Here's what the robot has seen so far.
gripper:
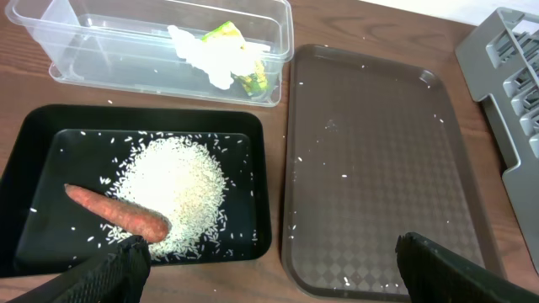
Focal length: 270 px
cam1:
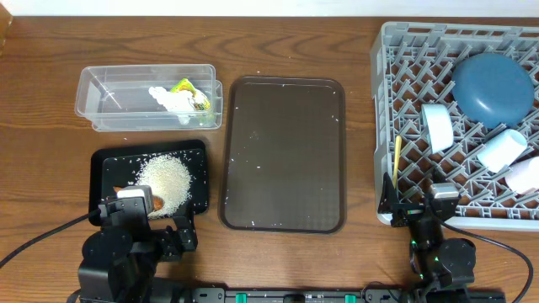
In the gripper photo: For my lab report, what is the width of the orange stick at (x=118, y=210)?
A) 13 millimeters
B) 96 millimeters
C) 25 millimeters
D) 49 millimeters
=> C
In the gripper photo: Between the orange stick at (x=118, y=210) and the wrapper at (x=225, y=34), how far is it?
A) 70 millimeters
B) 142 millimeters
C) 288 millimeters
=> C
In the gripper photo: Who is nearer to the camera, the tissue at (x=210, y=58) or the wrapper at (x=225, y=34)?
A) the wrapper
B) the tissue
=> B
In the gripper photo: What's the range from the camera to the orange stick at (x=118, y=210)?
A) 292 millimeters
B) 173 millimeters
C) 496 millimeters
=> A
